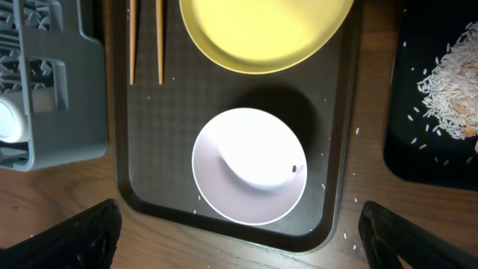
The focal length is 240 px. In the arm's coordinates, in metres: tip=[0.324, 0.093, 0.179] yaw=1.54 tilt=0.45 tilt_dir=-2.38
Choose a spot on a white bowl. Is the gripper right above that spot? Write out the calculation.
White bowl: pixel (249, 164)
Where the gripper would land: (291, 148)
Gap right in the picture ≈ -0.049 m
Gap up in the picture ≈ -0.023 m
Picture right, in the arm's axes = (cos(yaw), sin(yaw)) = (cos(1.54), sin(1.54)) = (0.031, 1.000)
Picture up, in the arm's axes = (-sin(yaw), cos(yaw)) = (-1.000, 0.031)
Move = gap right × picture right + gap up × picture up = -0.049 × (0.031, 1.000) + (-0.023) × (-1.000, 0.031) = (0.021, -0.050) m
New position = tip + move = (0.324, 0.093) + (0.021, -0.050) = (0.345, 0.043) m
Distance to move = √(0.021² + (-0.050)²) = 0.054 m
Lined up (within 0.02 m)? 0.054 ≥ 0.02, so no
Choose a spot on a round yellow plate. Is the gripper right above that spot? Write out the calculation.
Round yellow plate: pixel (258, 36)
Where the gripper would land: (291, 148)
Gap right in the picture ≈ -0.041 m
Gap up in the picture ≈ 0.122 m
Picture right, in the arm's axes = (cos(yaw), sin(yaw)) = (cos(1.54), sin(1.54)) = (0.031, 1.000)
Picture up, in the arm's axes = (-sin(yaw), cos(yaw)) = (-1.000, 0.031)
Move = gap right × picture right + gap up × picture up = -0.041 × (0.031, 1.000) + 0.122 × (-1.000, 0.031) = (-0.123, -0.037) m
New position = tip + move = (0.324, 0.093) + (-0.123, -0.037) = (0.201, 0.056) m
Distance to move = √((-0.123)² + (-0.037)²) = 0.128 m
Lined up (within 0.02 m)? 0.128 ≥ 0.02, so no
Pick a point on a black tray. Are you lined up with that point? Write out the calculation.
Black tray: pixel (163, 113)
Where the gripper would land: (291, 148)
Gap right in the picture ≈ -0.171 m
Gap up in the picture ≈ 0.036 m
Picture right, in the arm's axes = (cos(yaw), sin(yaw)) = (cos(1.54), sin(1.54)) = (0.031, 1.000)
Picture up, in the arm's axes = (-sin(yaw), cos(yaw)) = (-1.000, 0.031)
Move = gap right × picture right + gap up × picture up = -0.171 × (0.031, 1.000) + 0.036 × (-1.000, 0.031) = (-0.041, -0.170) m
New position = tip + move = (0.324, 0.093) + (-0.041, -0.170) = (0.283, -0.077) m
Distance to move = √((-0.041)² + (-0.170)²) = 0.175 m
Lined up (within 0.02 m)? 0.175 ≥ 0.02, so no
